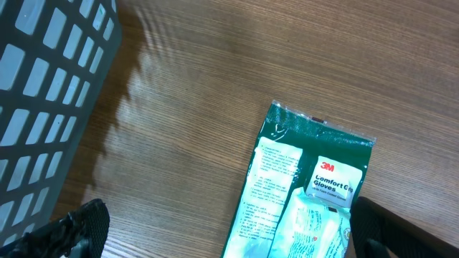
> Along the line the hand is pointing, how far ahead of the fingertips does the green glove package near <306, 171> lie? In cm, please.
15.1
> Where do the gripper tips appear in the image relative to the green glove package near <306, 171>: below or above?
below
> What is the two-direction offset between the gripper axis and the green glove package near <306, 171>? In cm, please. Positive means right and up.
[8.9, -9.1]
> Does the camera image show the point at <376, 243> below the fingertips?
yes
